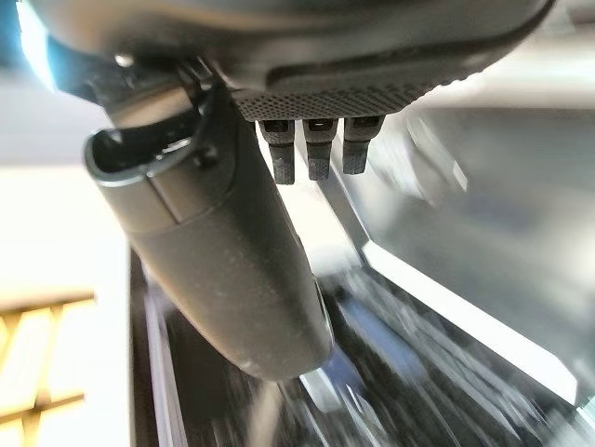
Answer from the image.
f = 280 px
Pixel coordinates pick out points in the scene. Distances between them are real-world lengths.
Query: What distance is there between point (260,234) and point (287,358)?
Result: around 5.2 centimeters
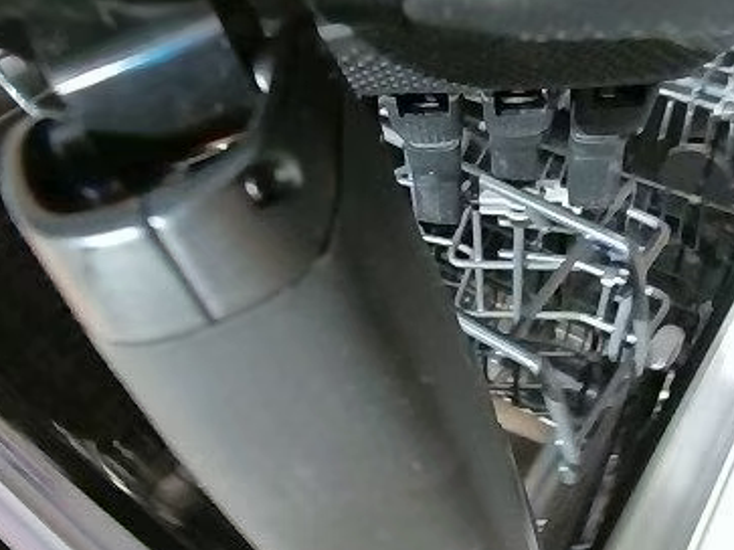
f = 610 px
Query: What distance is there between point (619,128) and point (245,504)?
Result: around 11.8 centimeters
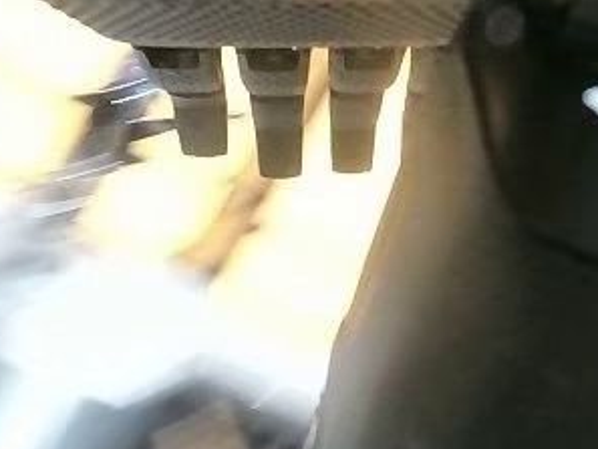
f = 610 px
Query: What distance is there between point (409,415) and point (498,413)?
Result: around 1.2 centimeters
